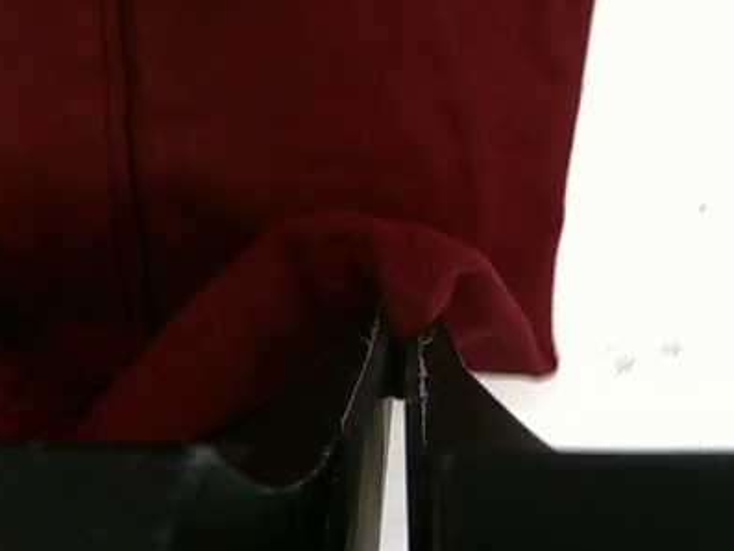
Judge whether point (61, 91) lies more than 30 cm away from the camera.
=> No.
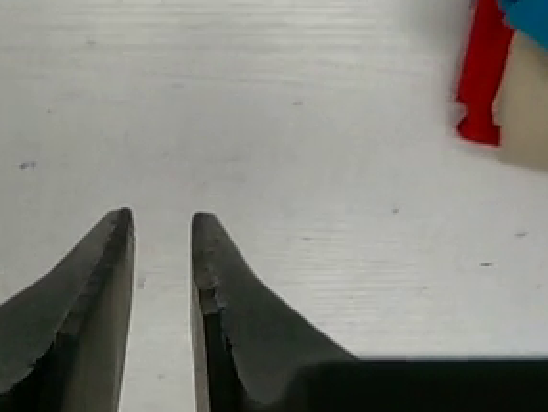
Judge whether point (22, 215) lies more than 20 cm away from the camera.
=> Yes.
